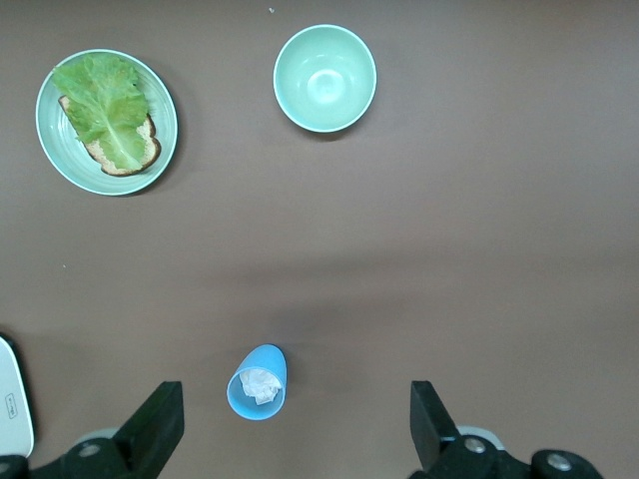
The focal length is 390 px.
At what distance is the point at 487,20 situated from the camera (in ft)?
1.773

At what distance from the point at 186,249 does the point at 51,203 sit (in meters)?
0.217

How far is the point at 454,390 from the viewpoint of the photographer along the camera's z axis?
63.1cm

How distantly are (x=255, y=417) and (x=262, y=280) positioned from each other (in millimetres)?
196

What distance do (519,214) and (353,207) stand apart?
252 mm

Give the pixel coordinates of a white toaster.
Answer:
(12, 400)

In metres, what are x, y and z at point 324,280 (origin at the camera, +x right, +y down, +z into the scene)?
(0.004, 0.058, 0.603)

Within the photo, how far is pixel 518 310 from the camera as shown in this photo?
60.9 cm

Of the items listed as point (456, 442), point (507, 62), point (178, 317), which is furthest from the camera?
point (178, 317)

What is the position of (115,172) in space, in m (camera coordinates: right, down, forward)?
(-0.302, -0.104, 0.559)

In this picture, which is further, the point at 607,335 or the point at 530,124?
the point at 607,335

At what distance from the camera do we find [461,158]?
0.571m

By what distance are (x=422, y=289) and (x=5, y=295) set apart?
66.1cm

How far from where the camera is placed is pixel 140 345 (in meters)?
0.622

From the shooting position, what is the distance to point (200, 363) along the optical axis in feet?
2.055

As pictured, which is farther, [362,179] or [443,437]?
[362,179]

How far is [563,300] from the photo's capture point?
606 millimetres

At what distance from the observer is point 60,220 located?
1.936 ft
